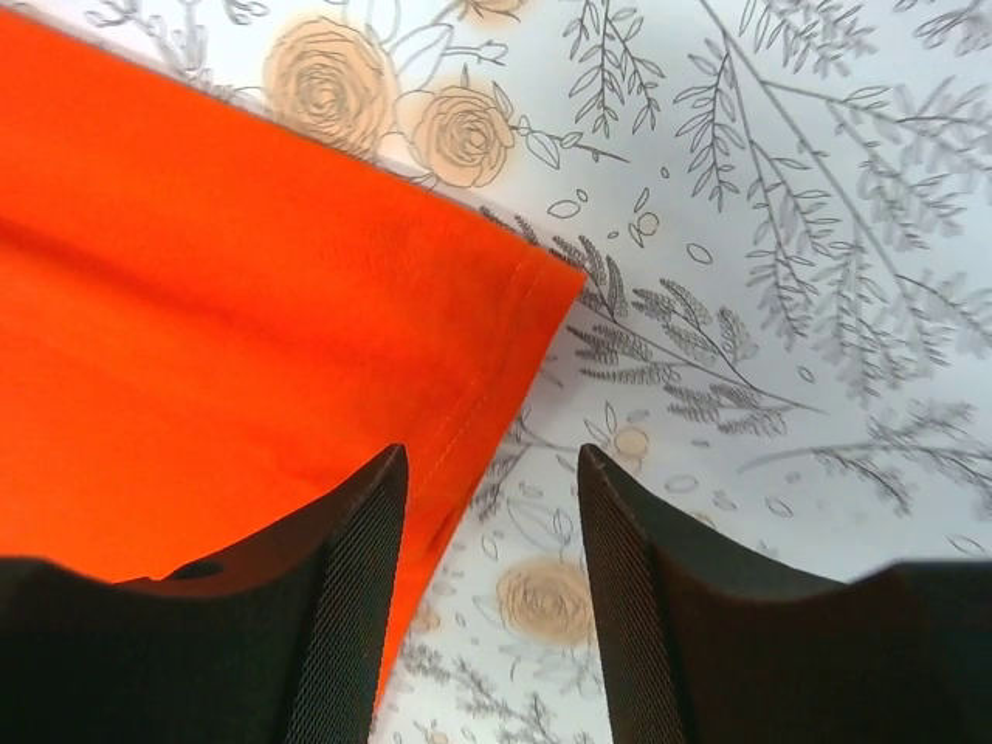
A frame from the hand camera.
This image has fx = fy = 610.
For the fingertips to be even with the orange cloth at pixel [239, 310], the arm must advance 2.5 inches.
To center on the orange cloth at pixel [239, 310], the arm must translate left.
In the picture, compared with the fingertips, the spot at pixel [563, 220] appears higher.
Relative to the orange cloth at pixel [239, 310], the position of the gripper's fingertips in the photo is lower.
